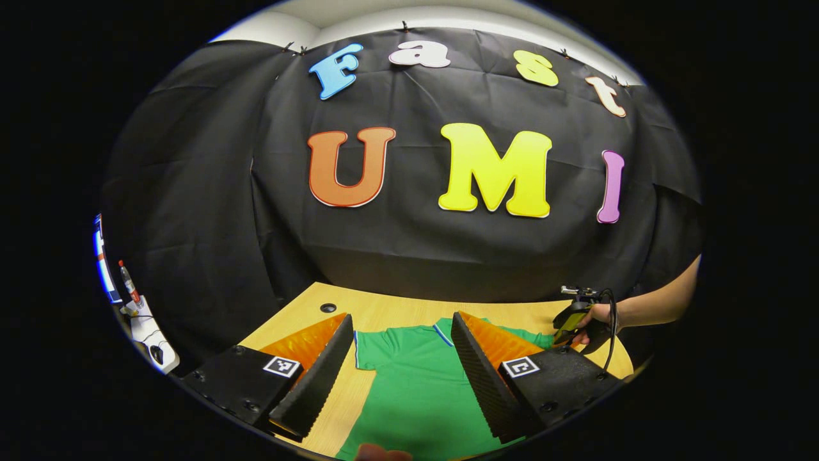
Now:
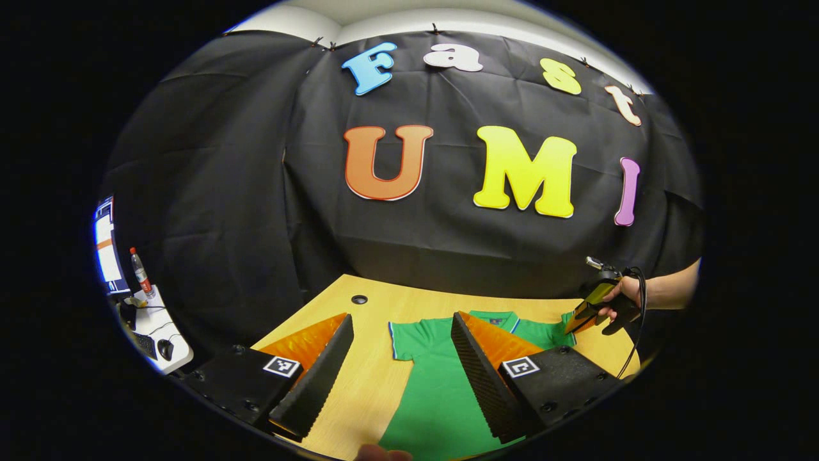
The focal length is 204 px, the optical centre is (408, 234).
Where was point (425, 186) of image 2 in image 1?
[388, 190]
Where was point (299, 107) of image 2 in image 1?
[266, 115]
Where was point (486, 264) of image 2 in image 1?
[456, 269]
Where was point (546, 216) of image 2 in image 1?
[519, 217]
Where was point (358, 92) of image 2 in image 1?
[323, 96]
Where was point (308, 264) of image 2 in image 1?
[282, 272]
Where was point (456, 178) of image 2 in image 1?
[420, 181]
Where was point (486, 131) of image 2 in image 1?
[450, 129]
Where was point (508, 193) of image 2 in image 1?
[476, 194]
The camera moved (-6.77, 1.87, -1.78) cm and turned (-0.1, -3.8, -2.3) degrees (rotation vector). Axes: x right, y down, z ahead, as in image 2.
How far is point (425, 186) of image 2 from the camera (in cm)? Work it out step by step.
Same point in image 1: (388, 190)
Lens distortion: too large to triangulate
Depth by eye ~ 61.2 cm
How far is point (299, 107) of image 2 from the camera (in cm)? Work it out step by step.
Same point in image 1: (266, 115)
Lens distortion: too large to triangulate
Depth by eye ~ 57.3 cm
